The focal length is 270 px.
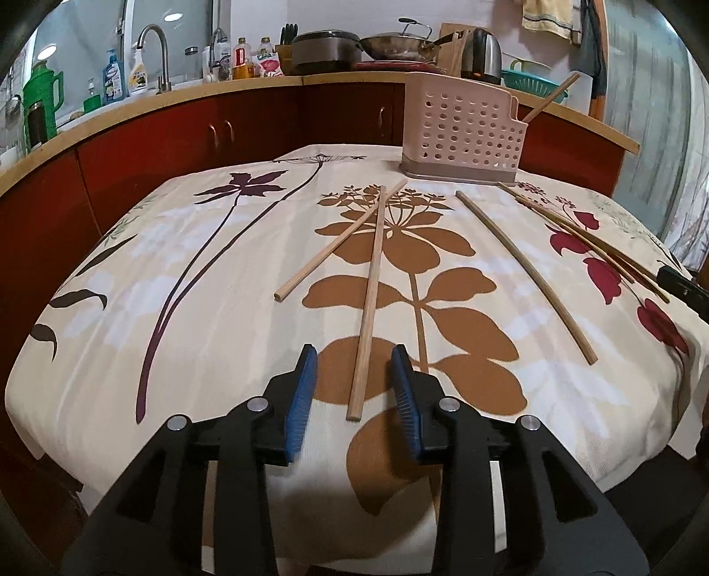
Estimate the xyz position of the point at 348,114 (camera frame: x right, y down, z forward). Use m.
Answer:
(-0.024, -0.579, 0.797)

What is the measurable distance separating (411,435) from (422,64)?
3.495 ft

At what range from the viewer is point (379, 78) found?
66.2 centimetres

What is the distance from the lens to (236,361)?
5.00 inches

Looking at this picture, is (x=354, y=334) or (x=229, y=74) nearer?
(x=354, y=334)

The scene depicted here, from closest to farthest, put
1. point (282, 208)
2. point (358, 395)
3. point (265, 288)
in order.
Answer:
1. point (358, 395)
2. point (265, 288)
3. point (282, 208)

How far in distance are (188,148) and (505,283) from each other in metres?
0.73

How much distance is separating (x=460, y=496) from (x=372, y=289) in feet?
0.44

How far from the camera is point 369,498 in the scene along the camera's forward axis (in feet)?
0.26

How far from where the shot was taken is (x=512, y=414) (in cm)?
10.3

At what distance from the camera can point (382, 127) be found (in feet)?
2.53

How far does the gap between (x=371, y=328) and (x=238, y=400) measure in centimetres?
7.8

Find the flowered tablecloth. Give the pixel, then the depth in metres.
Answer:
(186, 284), 0.172 metres

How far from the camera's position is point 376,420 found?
0.11 meters

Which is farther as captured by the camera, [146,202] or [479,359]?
[146,202]

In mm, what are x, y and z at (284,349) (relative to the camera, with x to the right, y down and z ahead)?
(-36, 33, 135)

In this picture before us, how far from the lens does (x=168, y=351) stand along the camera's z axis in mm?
127

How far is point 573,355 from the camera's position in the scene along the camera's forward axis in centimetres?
12.5
